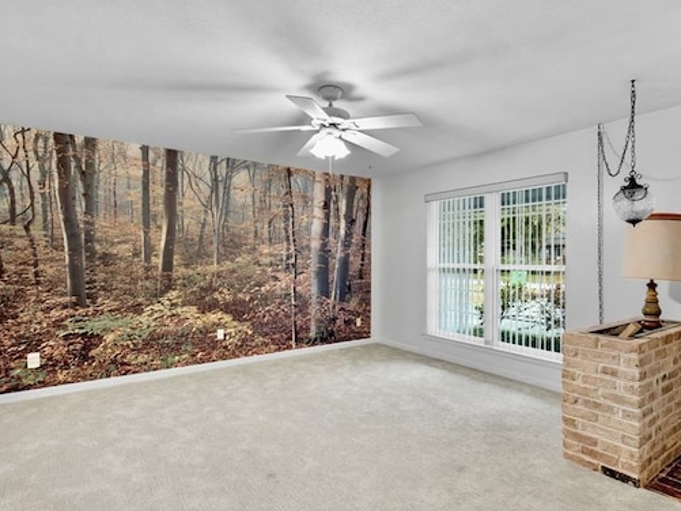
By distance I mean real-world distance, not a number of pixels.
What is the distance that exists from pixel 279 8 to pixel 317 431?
8.72ft

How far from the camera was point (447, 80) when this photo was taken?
2803 millimetres

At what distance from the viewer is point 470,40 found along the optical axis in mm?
2289

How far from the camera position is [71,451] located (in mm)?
2820

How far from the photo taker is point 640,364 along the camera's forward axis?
2.30 metres

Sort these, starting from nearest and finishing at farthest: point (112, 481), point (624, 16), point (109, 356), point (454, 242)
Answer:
point (624, 16) < point (112, 481) < point (109, 356) < point (454, 242)

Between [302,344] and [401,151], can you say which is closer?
[401,151]

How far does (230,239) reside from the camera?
509 cm

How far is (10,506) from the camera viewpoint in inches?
86.7

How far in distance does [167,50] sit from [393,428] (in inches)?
113

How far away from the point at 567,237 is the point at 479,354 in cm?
161

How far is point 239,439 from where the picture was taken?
9.70 feet

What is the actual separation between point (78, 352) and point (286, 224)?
263cm

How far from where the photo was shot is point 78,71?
9.04ft

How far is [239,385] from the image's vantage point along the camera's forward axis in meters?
4.25

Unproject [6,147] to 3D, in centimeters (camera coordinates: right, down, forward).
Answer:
(-305, -98, 400)

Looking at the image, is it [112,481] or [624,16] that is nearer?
[624,16]

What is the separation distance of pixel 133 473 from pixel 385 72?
2.86 m

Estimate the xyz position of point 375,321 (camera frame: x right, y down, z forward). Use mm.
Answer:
(535, 986, 6298)

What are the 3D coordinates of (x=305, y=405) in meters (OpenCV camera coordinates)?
(-0.30, 1.29, 3.62)

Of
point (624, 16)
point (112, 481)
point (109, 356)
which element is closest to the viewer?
point (624, 16)

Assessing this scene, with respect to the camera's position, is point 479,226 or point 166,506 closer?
point 166,506

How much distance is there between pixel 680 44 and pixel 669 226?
1.11m
